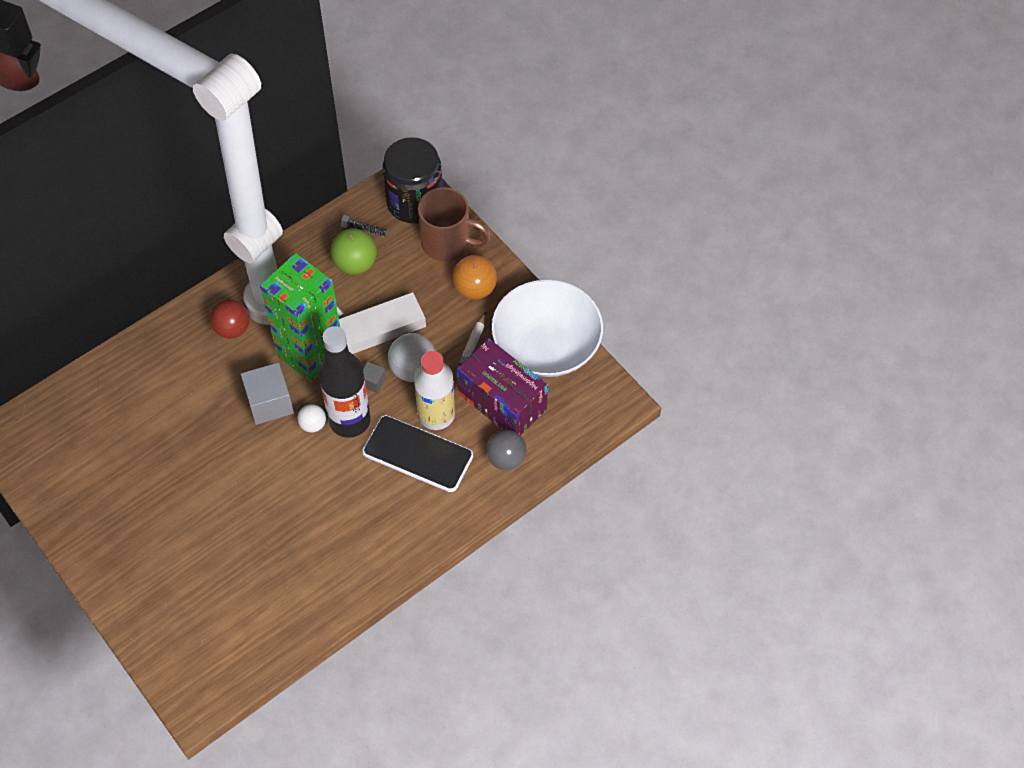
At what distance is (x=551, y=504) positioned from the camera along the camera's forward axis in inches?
119.12

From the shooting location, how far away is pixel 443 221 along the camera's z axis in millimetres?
2406

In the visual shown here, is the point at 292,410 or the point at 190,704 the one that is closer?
the point at 190,704

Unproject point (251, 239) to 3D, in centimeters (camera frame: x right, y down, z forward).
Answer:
(-35.6, -19.7, 214.3)

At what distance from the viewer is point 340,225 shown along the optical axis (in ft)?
7.85

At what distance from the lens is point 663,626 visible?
2906 millimetres

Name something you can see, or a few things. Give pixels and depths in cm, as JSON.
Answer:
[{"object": "jar", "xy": [410, 176], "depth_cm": 231.4}, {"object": "box", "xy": [300, 314], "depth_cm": 211.5}]

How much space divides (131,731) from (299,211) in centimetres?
98.3

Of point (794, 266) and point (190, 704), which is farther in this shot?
point (794, 266)

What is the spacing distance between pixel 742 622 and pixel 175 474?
3.898 ft

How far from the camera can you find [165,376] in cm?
227.7

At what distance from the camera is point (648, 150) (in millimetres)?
3441

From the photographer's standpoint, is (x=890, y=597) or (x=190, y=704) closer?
(x=190, y=704)

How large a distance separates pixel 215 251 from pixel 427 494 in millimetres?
824

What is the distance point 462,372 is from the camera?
219.5 cm

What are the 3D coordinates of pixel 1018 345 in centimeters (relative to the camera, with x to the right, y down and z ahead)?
(103.3, -7.9, 320.3)

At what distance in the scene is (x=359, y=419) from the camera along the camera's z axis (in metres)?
2.19

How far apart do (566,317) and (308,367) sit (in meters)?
0.39
